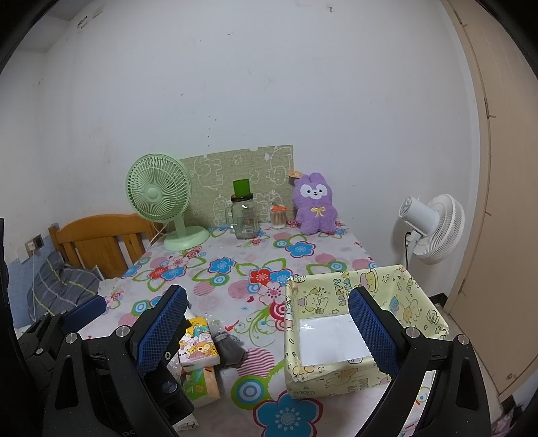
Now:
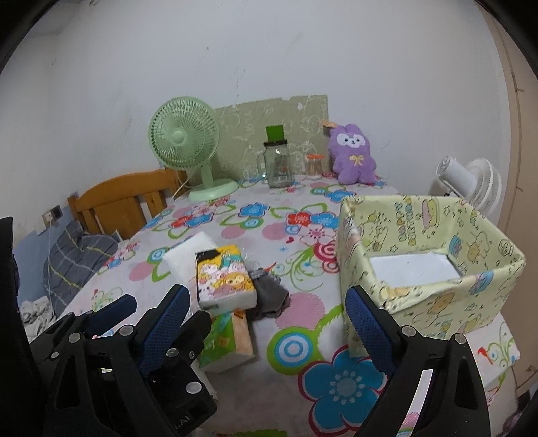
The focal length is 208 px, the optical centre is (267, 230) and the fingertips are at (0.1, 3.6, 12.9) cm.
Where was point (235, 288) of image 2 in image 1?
[204, 354]
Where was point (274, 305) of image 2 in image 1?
[235, 360]
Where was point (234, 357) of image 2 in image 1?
[207, 398]
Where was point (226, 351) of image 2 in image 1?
[201, 395]
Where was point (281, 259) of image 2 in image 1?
[243, 318]
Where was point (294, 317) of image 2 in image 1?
[251, 368]
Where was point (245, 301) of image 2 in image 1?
[212, 361]
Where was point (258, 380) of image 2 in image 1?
[226, 412]
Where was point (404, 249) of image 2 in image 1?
[345, 311]
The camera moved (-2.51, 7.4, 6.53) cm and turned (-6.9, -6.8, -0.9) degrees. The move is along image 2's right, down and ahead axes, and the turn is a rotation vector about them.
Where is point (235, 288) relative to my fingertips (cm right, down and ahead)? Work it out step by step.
Match in image 1: (204, 354)
Lens distortion: too large to triangulate
Depth ≈ 17.3 cm
Right of the camera ≈ -2.7 cm
Down from the camera ≈ 5.1 cm
From the fingertips = (right, down, depth) − fingertips = (-2.7, 5.1, 17.3) − (0.1, 3.6, 12.9) = (-2.8, 1.5, 4.4) cm
Between the fingers? no
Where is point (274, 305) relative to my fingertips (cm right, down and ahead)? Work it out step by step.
Match in image 1: (235, 360)
Lens distortion: too large to triangulate
Depth ≈ 20.8 cm
Right of the camera ≈ 0.8 cm
Down from the camera ≈ 7.9 cm
From the fingertips = (right, down, depth) − fingertips = (0.8, 7.9, 20.8) − (0.1, 3.6, 12.9) = (0.7, 4.3, 7.9) cm
Between the fingers? no
